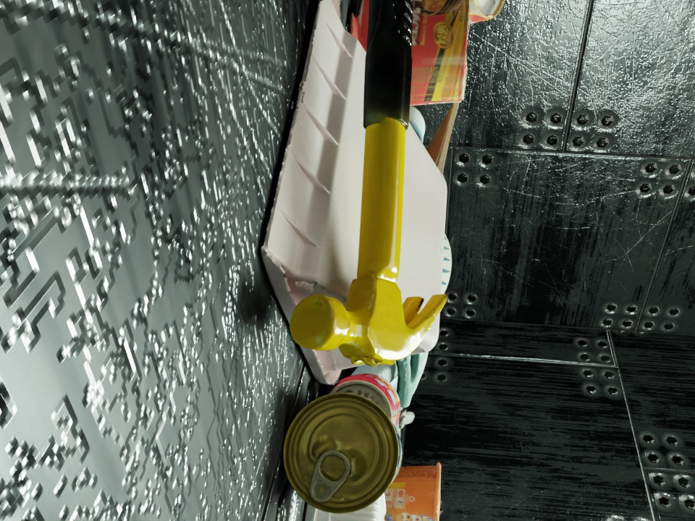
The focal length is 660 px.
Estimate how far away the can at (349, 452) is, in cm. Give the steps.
Edge pixels: (343, 392), (343, 513)
Actual span ≈ 8.7 cm
Apparent span = 513 - 392 = 121 px
Depth = focal length * actual span / apparent span = 660 * 8.7 / 121 = 47.5 cm
